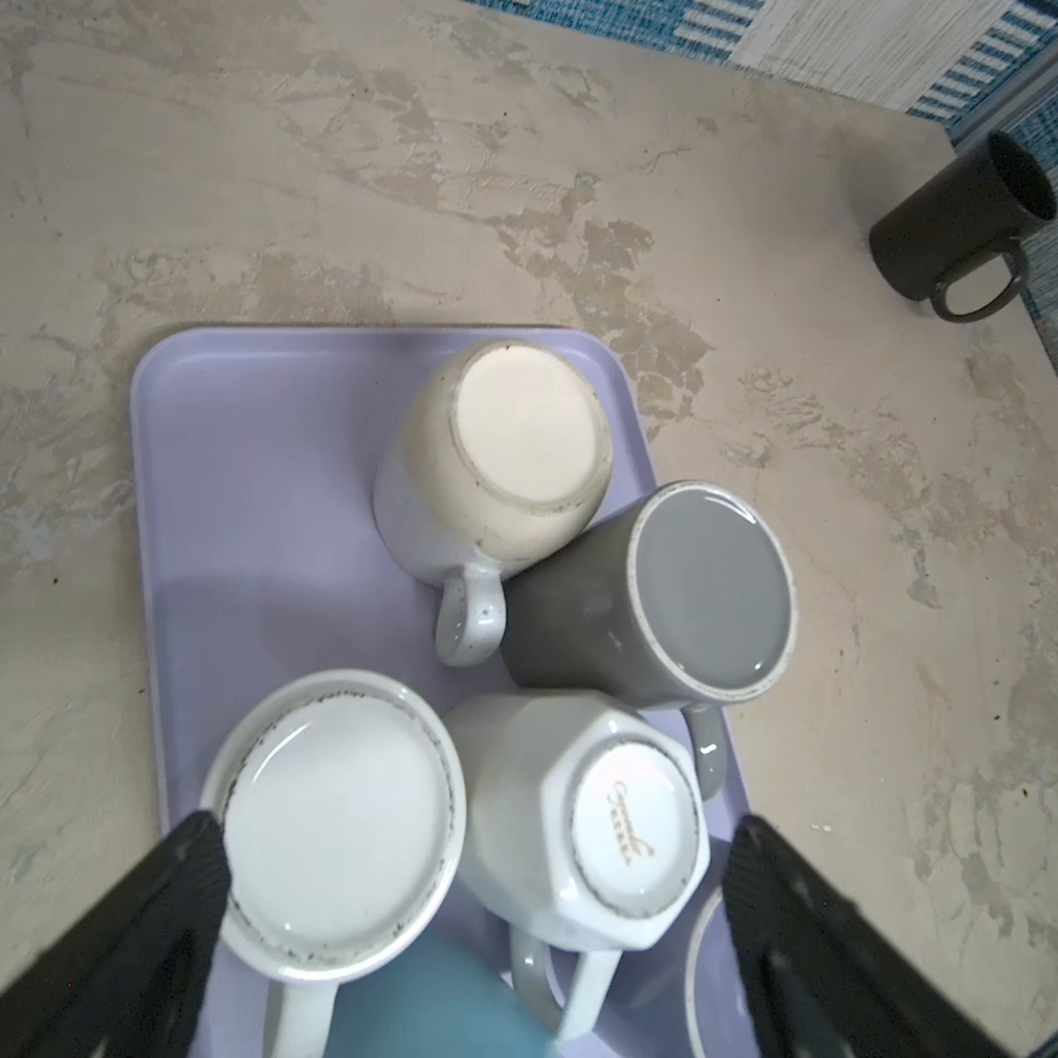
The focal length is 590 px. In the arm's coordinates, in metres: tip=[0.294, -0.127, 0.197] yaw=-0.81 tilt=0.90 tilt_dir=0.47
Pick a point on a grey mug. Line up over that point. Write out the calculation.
Grey mug: pixel (653, 614)
Where the gripper would land: (364, 811)
Gap right in the image: about 0.088 m
Gap up in the image: about 0.056 m
Image right, in the arm's axes = (cos(yaw), sin(yaw)) = (cos(-0.81), sin(-0.81)) = (0.689, -0.724)
Image up, in the arm's axes = (-sin(yaw), cos(yaw)) = (0.724, 0.689)
Move = gap right * image right + gap up * image up = 0.088 * (0.689, -0.724) + 0.056 * (0.724, 0.689) = (0.101, -0.025) m
Target = tip + move = (0.294, -0.127) + (0.101, -0.025) = (0.395, -0.152) m
Distance to move = sqrt(0.101^2 + (-0.025)^2) = 0.104 m
Already lined up (within 0.02 m)? 0.104 >= 0.02, so no
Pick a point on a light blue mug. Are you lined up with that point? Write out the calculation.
Light blue mug: pixel (430, 1008)
Where the gripper would land: (364, 811)
Gap right in the image: about 0.033 m
Gap up in the image: about -0.059 m
Image right, in the arm's axes = (cos(yaw), sin(yaw)) = (cos(-0.81), sin(-0.81)) = (0.689, -0.724)
Image up, in the arm's axes = (-sin(yaw), cos(yaw)) = (0.724, 0.689)
Move = gap right * image right + gap up * image up = 0.033 * (0.689, -0.724) + (-0.059) * (0.724, 0.689) = (-0.020, -0.065) m
Target = tip + move = (0.294, -0.127) + (-0.020, -0.065) = (0.274, -0.192) m
Distance to move = sqrt((-0.020)^2 + (-0.065)^2) = 0.068 m
Lined up (within 0.02 m)? 0.068 >= 0.02, so no
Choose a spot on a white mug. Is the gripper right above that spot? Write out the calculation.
White mug: pixel (495, 465)
Where the gripper would land: (364, 811)
Gap right in the image: about 0.038 m
Gap up in the image: about 0.108 m
Image right, in the arm's axes = (cos(yaw), sin(yaw)) = (cos(-0.81), sin(-0.81)) = (0.689, -0.724)
Image up, in the arm's axes = (-sin(yaw), cos(yaw)) = (0.724, 0.689)
Move = gap right * image right + gap up * image up = 0.038 * (0.689, -0.724) + 0.108 * (0.724, 0.689) = (0.104, 0.047) m
Target = tip + move = (0.294, -0.127) + (0.104, 0.047) = (0.398, -0.080) m
Distance to move = sqrt(0.104^2 + 0.047^2) = 0.114 m
Lined up (within 0.02 m)? 0.114 >= 0.02, so no
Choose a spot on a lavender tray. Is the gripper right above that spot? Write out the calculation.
Lavender tray: pixel (265, 413)
Where the gripper would land: (364, 811)
Gap right in the image: about -0.045 m
Gap up in the image: about 0.162 m
Image right, in the arm's axes = (cos(yaw), sin(yaw)) = (cos(-0.81), sin(-0.81)) = (0.689, -0.724)
Image up, in the arm's axes = (-sin(yaw), cos(yaw)) = (0.724, 0.689)
Move = gap right * image right + gap up * image up = -0.045 * (0.689, -0.724) + 0.162 * (0.724, 0.689) = (0.086, 0.144) m
Target = tip + move = (0.294, -0.127) + (0.086, 0.144) = (0.380, 0.017) m
Distance to move = sqrt(0.086^2 + 0.144^2) = 0.168 m
Lined up (within 0.02 m)? 0.168 >= 0.02, so no
